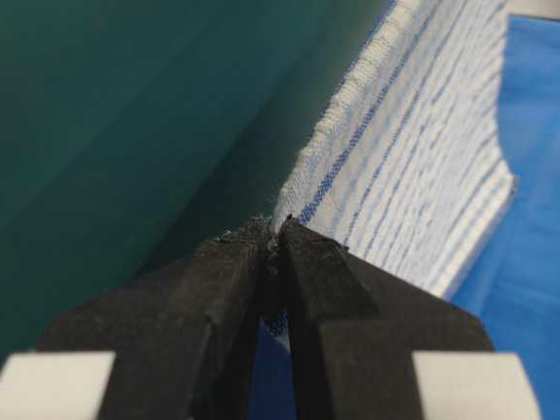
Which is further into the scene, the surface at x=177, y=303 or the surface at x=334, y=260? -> The surface at x=334, y=260
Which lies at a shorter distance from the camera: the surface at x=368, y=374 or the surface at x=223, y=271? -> The surface at x=368, y=374
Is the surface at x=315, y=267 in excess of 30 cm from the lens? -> Nope
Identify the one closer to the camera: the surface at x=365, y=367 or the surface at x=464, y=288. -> The surface at x=365, y=367
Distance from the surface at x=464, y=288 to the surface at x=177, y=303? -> Around 37.2 cm
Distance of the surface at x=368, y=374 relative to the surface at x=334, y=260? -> Around 4.5 cm
